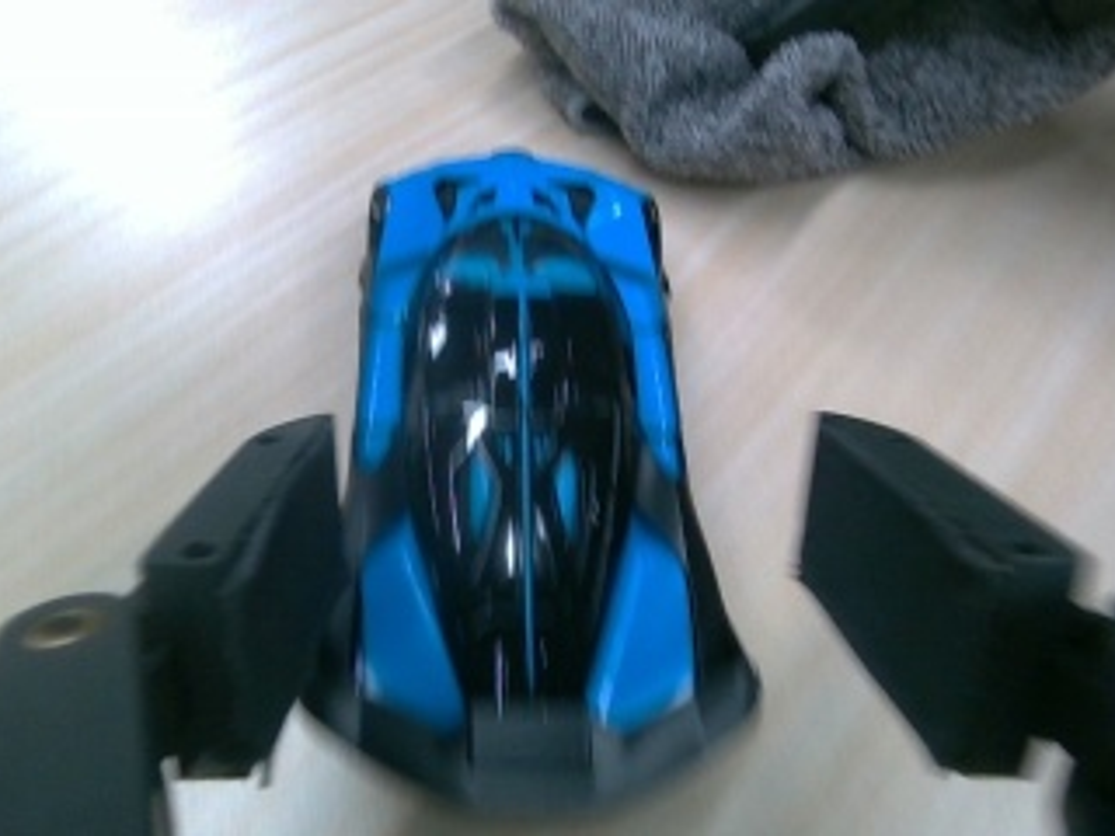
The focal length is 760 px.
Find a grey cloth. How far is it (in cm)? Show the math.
Location: (750, 92)
Edge pixels: (548, 90), (1081, 90)
Apparent size = 1081 - 548 = 533 px
Actual size ≈ 14.2 cm
Depth = focal length × actual size / apparent size = 760 × 14.2 / 533 = 20.2 cm
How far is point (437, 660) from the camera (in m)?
0.12
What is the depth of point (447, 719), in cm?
11.0
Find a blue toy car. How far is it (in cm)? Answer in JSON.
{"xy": [538, 674], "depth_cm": 11.3}
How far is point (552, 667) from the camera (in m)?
0.11
